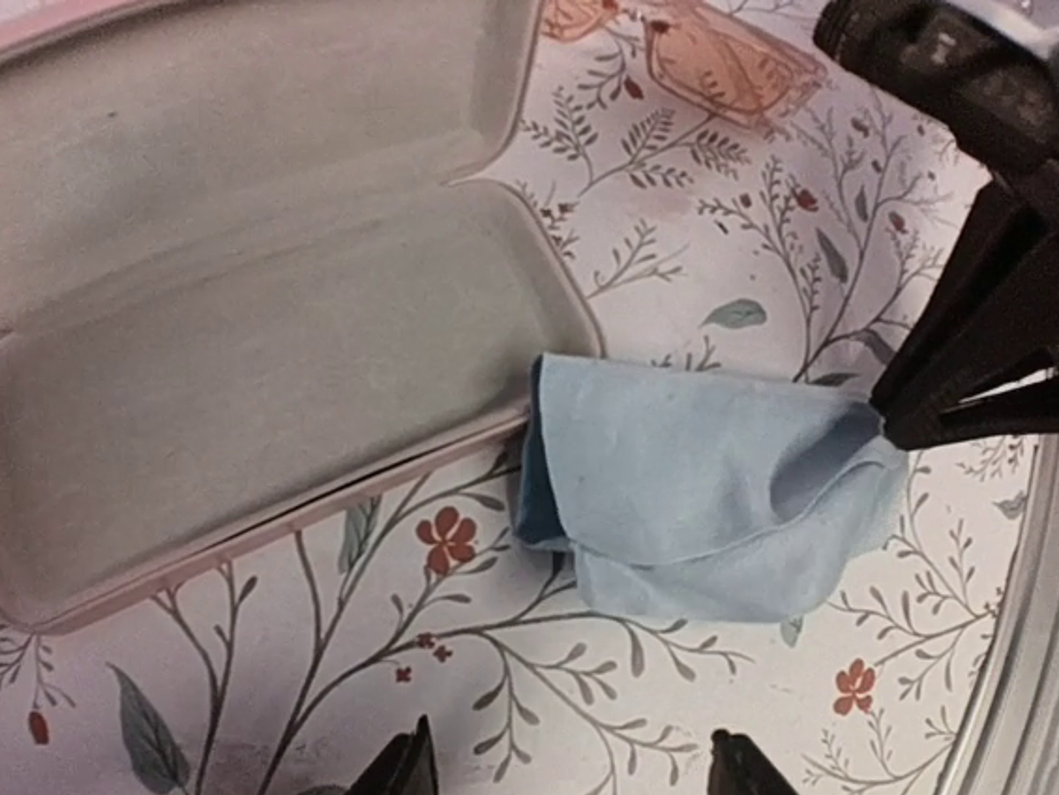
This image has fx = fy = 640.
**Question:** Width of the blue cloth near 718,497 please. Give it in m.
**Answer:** Approximately 0.065 meters

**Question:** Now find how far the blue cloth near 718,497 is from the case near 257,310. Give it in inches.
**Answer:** Approximately 5.0 inches

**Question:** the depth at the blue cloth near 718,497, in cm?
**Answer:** Approximately 15.9 centimeters

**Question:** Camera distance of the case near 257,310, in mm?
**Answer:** Approximately 146 millimeters

